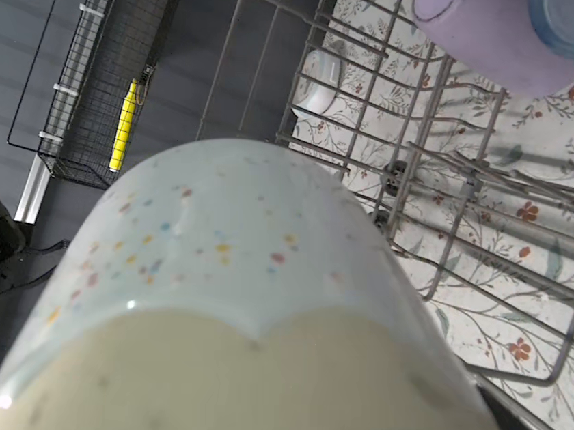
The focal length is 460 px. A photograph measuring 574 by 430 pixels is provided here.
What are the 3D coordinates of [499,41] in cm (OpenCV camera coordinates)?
(13.5, -10.6, 30.2)

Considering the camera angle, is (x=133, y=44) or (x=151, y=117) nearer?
(x=133, y=44)

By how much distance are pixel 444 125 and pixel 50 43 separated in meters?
0.586

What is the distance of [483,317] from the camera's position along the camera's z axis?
0.404 metres

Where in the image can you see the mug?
[225, 352]

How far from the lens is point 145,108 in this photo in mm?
748

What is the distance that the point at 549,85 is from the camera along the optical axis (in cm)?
34.1

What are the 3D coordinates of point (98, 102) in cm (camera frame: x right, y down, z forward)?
(-30.8, -17.1, 70.1)

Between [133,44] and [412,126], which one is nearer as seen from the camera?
[412,126]

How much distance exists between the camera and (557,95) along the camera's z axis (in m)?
0.386

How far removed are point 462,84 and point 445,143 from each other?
0.057 meters

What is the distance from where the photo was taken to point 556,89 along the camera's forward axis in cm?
35.0

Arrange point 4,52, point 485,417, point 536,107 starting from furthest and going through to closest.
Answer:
point 4,52 > point 536,107 > point 485,417

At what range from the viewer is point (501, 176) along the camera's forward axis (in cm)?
36.1

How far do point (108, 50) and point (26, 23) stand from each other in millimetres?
128

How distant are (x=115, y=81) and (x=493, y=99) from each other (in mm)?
546

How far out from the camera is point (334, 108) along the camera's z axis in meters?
0.683

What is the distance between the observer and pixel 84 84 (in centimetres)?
68.1
